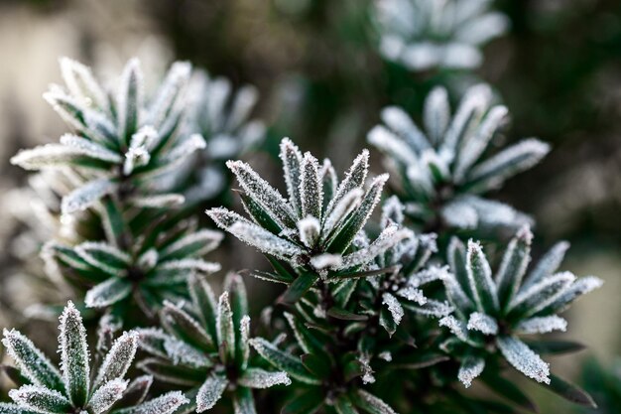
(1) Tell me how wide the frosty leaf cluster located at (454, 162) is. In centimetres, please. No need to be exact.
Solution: ~5 centimetres.
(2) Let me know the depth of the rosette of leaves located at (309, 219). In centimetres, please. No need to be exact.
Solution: ~21 centimetres.
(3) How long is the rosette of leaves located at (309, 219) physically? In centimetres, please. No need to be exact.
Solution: ~5 centimetres.
